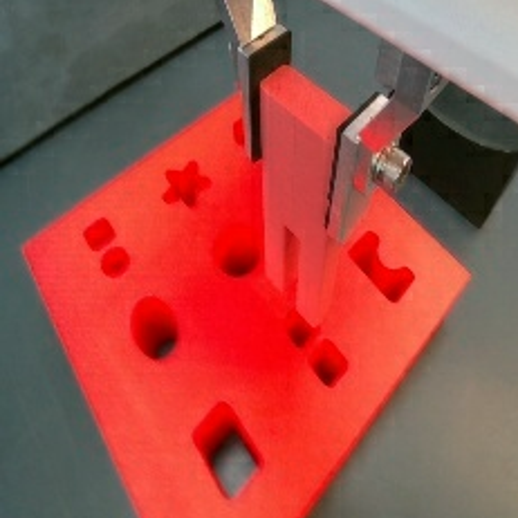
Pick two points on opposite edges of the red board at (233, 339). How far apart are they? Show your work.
Physical span ≈ 24.2 cm
Edges: (61, 218), (363, 431)
Apparent span = sqrt((363 - 61)^2 + (431 - 218)^2) = 370 px
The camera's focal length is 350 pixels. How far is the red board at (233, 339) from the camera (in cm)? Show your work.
Depth = focal length * physical span / apparent span = 350 * 24.2 / 370 = 22.9 cm
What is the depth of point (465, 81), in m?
0.069
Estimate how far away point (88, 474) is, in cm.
23.2
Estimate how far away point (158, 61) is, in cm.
43.1
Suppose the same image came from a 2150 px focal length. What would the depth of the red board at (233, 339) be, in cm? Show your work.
Depth = focal length * physical span / apparent span = 2150 * 24.2 / 370 = 140.6 cm
